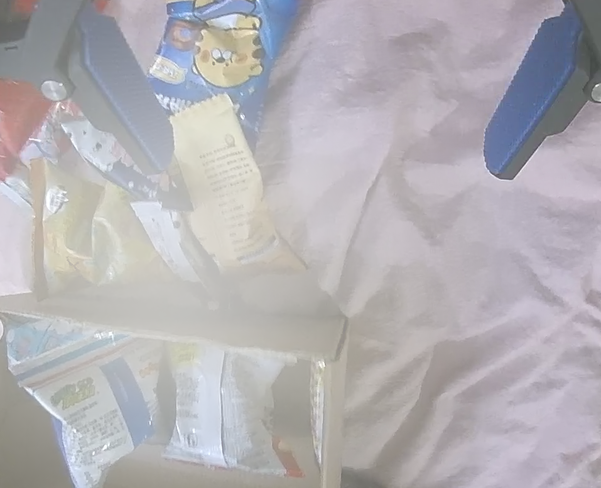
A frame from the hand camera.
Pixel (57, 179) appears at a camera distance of 0.181 m.
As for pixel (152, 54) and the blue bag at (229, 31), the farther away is pixel (152, 54).
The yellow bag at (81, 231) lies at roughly 0.185 m from the camera.
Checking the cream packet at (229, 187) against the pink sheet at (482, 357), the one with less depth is the cream packet.
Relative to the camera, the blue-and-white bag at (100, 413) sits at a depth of 0.181 m.
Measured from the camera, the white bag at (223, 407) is 0.204 m away.
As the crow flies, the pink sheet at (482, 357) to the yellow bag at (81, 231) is 0.243 m.
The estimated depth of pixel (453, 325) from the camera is 0.207 m.
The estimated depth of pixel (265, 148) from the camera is 0.189 m.
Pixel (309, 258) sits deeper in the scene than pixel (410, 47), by 0.045 m.
